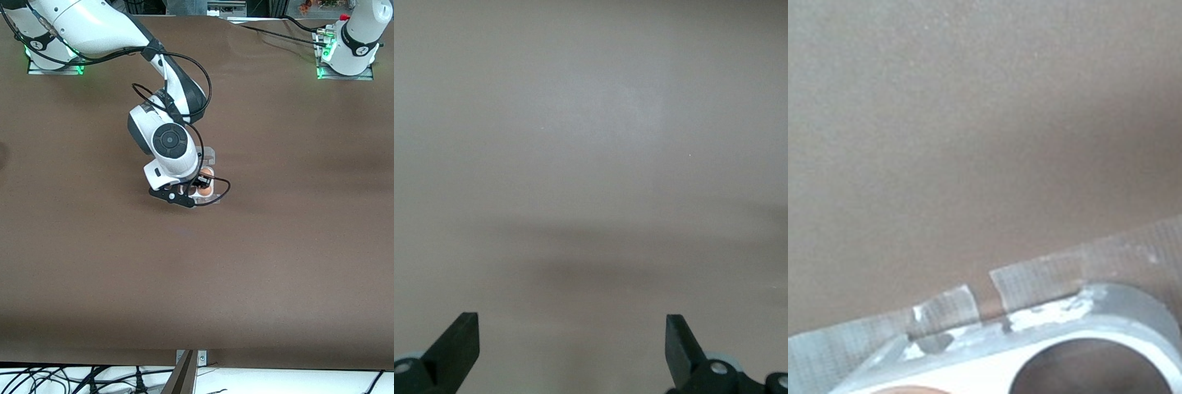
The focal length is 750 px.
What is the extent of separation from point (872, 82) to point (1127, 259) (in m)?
0.08

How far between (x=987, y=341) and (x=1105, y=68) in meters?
0.08

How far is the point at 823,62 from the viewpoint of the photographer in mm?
209

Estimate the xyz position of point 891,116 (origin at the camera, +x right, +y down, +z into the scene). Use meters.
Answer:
(-0.024, -0.021, 0.208)

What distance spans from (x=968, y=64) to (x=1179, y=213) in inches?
2.66

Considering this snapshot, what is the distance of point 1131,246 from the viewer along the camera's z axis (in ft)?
0.66

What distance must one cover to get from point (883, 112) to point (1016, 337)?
0.228 ft

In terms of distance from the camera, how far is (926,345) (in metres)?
0.21

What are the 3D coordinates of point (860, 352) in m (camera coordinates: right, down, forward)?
(-0.035, 0.045, 0.224)

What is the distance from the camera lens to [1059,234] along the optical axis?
8.03 inches

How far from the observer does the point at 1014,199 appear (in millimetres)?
205

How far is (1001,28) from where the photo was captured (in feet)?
0.65

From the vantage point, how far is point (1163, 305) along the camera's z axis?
20.1 centimetres

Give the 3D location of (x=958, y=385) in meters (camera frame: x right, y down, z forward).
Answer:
(-0.006, 0.047, 0.189)

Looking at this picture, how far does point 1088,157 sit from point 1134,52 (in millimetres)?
30

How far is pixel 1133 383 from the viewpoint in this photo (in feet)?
0.59

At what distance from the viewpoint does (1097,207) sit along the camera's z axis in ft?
0.66

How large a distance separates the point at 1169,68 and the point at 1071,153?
34 millimetres
